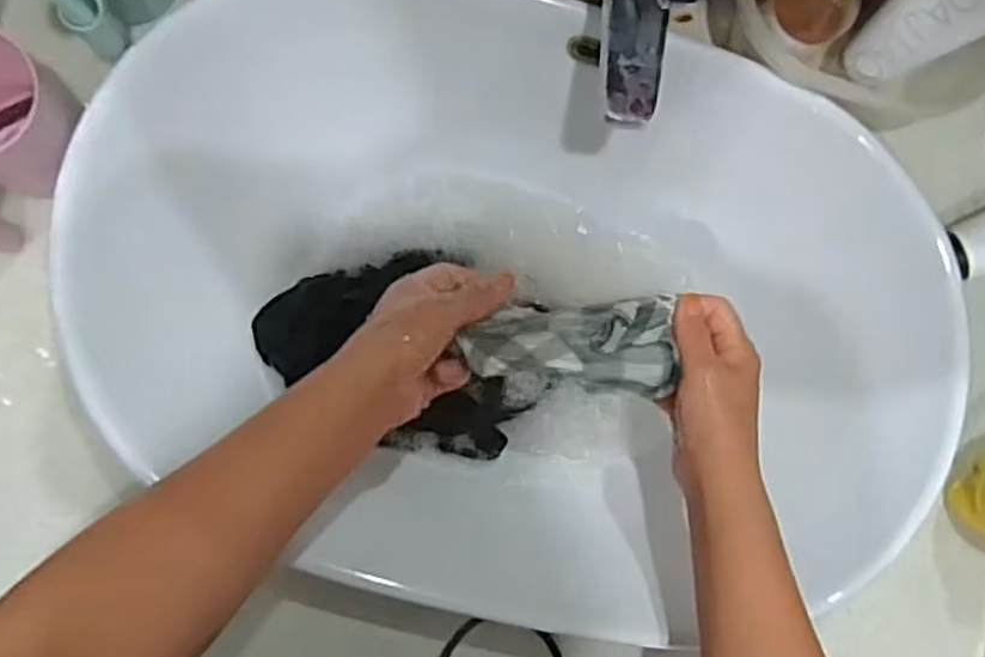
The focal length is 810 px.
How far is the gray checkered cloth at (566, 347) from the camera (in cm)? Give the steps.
Edge pixels: (457, 353), (676, 347)
Real size ≈ 13.6 cm
Size in pixels = √((676 − 457)² + (353 − 347)²) = 219 px
Depth = focal length × real size ÷ size in pixels = 810 × 13.6 ÷ 219 = 50.3 cm
